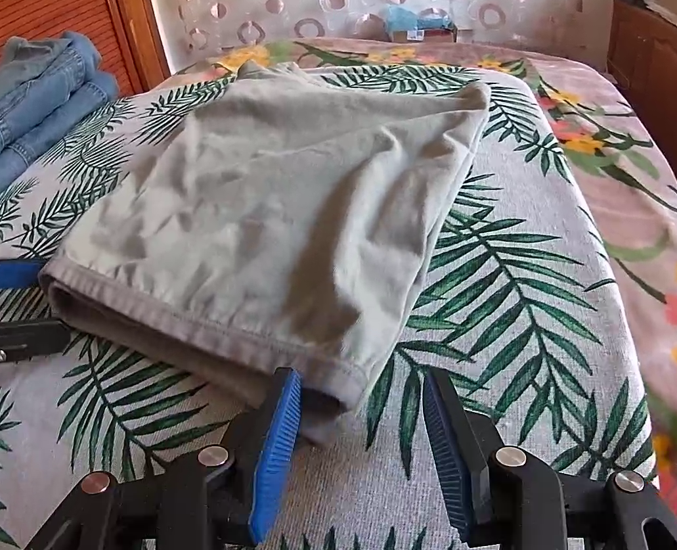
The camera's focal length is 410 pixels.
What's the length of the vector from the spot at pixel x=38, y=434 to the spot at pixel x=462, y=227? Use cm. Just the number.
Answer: 23.0
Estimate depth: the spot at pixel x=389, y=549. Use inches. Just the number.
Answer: 4.0
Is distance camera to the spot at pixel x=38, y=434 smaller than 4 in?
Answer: Nope.
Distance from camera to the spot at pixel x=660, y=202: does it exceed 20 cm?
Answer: Yep.
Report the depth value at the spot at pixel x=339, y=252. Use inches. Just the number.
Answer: 6.6
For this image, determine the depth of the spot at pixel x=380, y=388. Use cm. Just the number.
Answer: 14.2
